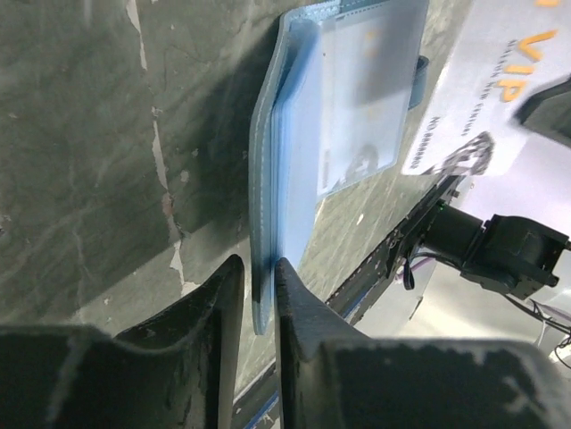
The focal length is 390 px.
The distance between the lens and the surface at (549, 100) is 150 millimeters.
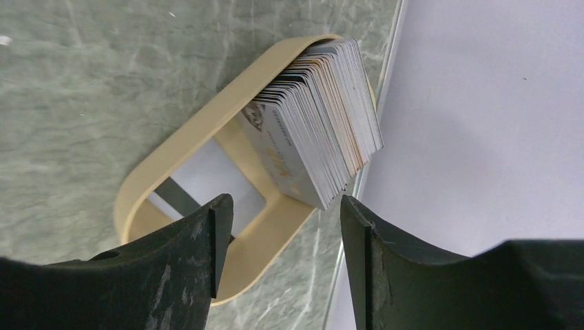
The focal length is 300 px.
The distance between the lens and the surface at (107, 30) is 150 millimeters.
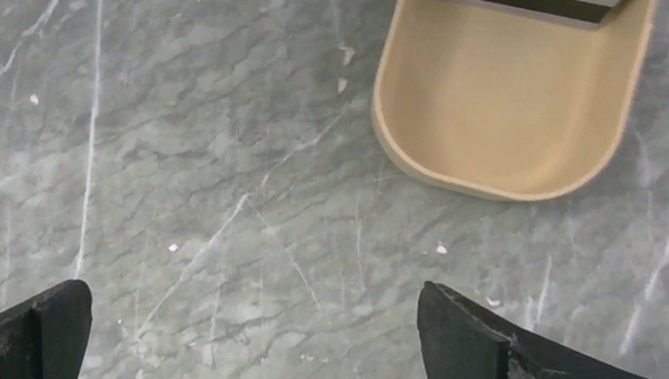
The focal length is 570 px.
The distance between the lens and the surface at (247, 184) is 285 millimeters.
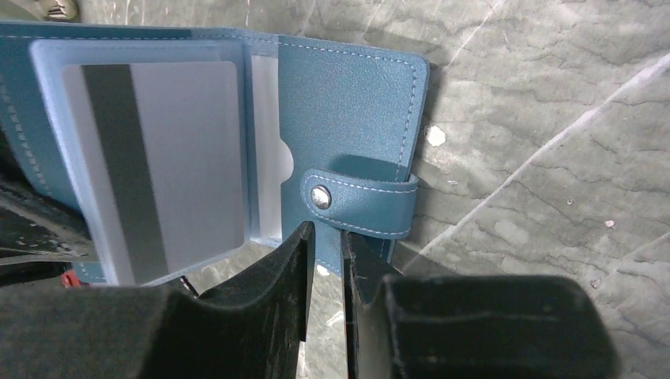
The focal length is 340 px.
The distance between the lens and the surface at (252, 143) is 152 millimeters.
